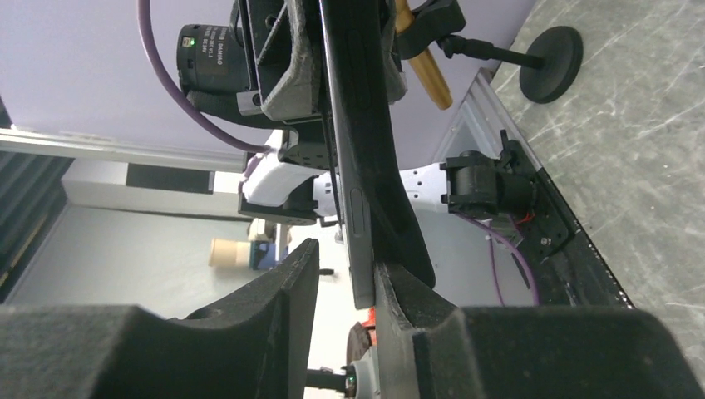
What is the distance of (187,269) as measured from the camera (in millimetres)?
2972

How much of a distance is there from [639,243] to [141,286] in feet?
10.516

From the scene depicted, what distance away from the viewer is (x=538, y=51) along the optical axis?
0.543m

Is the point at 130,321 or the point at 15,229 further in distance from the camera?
the point at 15,229

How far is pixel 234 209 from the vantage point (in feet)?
11.005

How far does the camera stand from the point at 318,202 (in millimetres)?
528

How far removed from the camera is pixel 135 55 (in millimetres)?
608

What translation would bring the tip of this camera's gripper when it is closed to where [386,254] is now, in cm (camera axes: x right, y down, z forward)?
(1.5, 0.0, -2.9)

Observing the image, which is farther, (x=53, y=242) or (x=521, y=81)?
(x=53, y=242)

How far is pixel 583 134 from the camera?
47.2 cm

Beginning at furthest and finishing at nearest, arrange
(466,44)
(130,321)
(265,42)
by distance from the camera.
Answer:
(466,44) > (265,42) > (130,321)

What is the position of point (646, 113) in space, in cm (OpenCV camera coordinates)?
(31.8, -9.3, 39.4)

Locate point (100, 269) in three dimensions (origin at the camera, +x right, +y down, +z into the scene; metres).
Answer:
(-2.036, 0.566, 2.808)

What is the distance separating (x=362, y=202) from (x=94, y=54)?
0.703 m

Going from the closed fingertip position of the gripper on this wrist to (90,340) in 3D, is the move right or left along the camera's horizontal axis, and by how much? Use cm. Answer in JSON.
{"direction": "left", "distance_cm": 1.9}

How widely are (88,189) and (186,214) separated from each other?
2.616 ft

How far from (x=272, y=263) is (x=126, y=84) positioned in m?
2.467

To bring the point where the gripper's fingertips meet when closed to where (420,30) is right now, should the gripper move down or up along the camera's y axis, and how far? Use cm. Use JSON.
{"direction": "up", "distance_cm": 23.1}

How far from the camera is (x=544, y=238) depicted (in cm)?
50.3

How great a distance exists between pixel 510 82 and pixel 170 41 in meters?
0.582

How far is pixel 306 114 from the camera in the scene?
15.8cm

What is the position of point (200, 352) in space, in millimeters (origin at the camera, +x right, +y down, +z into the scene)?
(-20, 19, 45)

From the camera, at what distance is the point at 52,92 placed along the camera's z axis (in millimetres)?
643

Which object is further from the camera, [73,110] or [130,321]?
[73,110]

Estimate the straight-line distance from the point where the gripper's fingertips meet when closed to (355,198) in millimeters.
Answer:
39

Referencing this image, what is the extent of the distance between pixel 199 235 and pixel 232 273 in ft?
1.633

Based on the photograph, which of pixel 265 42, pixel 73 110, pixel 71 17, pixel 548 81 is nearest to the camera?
pixel 265 42
